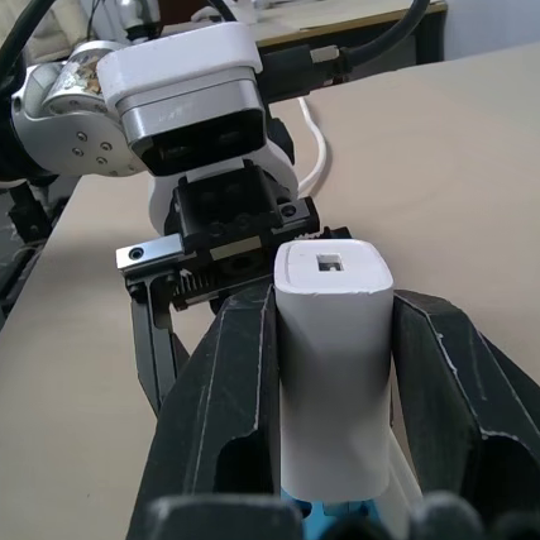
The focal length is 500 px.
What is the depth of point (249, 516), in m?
0.05
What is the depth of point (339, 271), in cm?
9.2
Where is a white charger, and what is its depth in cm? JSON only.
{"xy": [334, 353], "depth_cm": 8.8}
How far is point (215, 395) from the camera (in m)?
0.06
